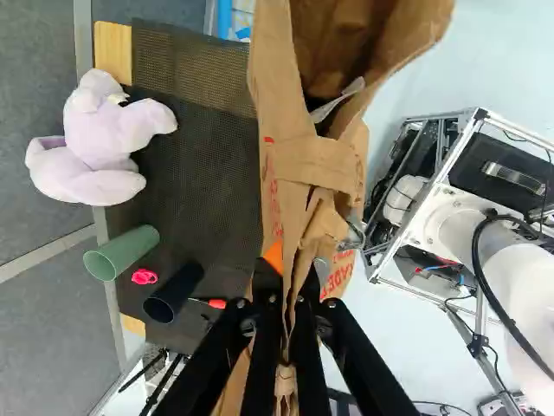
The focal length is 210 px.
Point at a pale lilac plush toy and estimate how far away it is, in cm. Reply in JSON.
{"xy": [85, 166], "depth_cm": 41.9}
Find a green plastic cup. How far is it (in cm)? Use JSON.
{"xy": [106, 262], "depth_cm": 52.8}
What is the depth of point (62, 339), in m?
0.638
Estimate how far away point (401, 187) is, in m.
0.671
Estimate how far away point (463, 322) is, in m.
0.579
